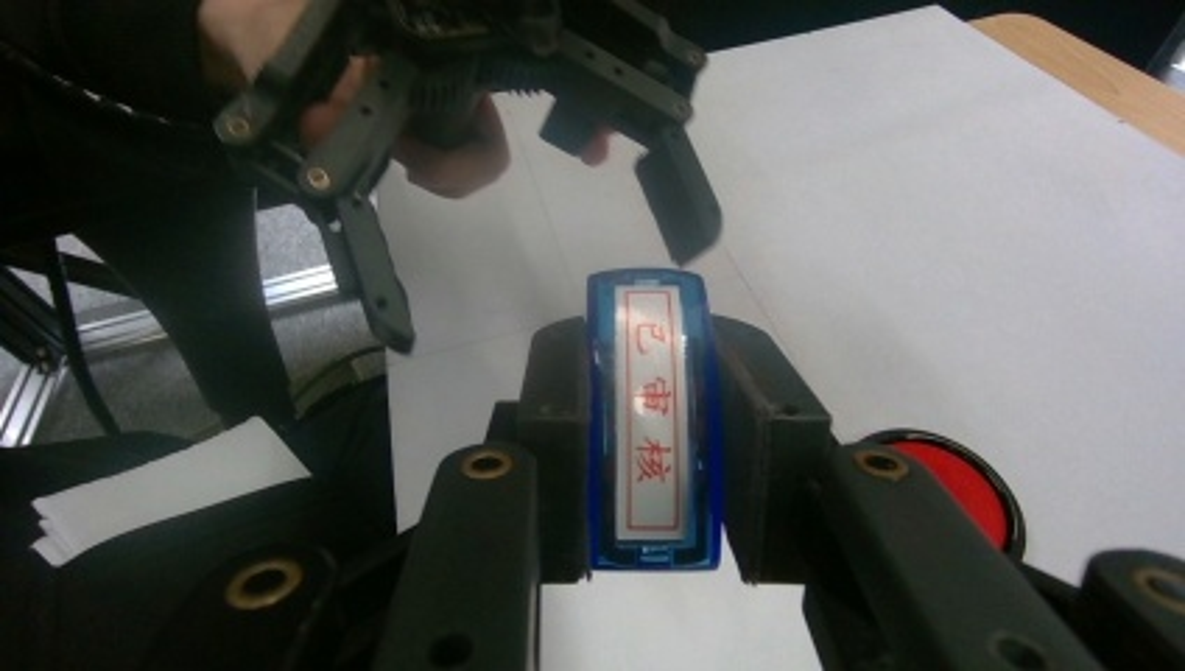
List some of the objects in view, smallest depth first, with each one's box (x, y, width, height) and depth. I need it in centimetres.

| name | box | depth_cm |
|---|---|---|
| red ink pad | [864, 428, 162, 131] | 23.9 |
| white paper stack | [34, 419, 276, 149] | 31.5 |

